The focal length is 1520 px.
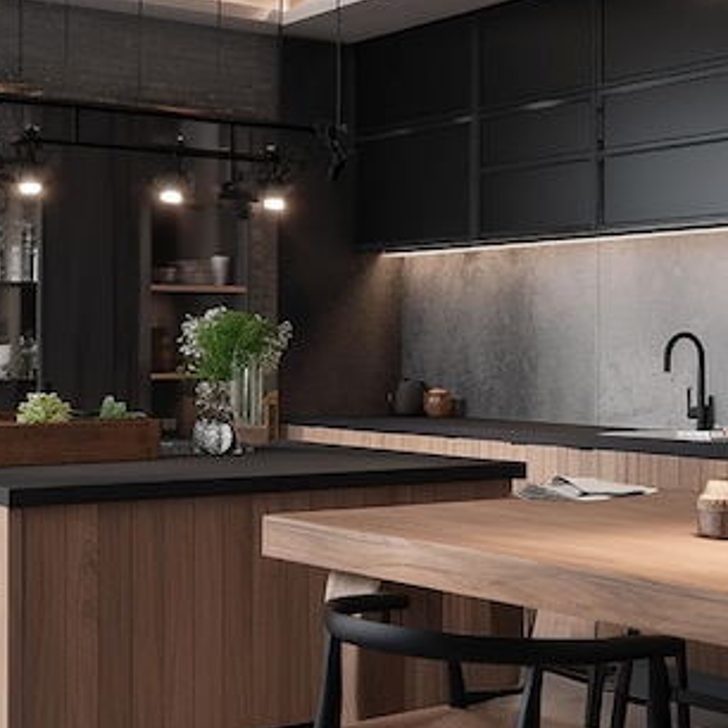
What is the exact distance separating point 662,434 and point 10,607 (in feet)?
11.0

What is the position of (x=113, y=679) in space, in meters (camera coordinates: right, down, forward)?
(-0.70, 0.88, 4.20)

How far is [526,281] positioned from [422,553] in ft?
16.9

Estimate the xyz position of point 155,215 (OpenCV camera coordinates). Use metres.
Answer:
(-1.09, -0.78, 7.98)

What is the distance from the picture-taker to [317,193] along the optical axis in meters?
8.22

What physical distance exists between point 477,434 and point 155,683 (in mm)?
2794

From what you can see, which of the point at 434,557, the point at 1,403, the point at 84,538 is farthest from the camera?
the point at 1,403

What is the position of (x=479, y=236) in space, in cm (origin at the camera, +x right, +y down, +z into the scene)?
(56, -62, 747)

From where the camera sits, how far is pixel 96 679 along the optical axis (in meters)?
4.17

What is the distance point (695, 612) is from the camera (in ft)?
7.33

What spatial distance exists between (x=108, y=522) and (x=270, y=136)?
14.1ft

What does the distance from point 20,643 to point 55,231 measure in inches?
153

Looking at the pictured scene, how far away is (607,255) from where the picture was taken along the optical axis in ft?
24.0

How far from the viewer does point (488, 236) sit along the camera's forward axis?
7.42 m

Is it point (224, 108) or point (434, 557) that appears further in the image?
point (224, 108)

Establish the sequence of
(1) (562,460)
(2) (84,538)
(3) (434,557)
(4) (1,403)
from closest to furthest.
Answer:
(3) (434,557)
(2) (84,538)
(1) (562,460)
(4) (1,403)

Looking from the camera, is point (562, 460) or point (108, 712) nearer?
point (108, 712)

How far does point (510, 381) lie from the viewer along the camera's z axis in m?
7.85

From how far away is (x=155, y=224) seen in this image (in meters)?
8.01

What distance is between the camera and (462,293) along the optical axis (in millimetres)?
8146

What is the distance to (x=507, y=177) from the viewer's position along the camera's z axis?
7322 mm

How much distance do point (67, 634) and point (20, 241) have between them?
384 cm

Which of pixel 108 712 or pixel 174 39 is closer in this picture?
pixel 108 712
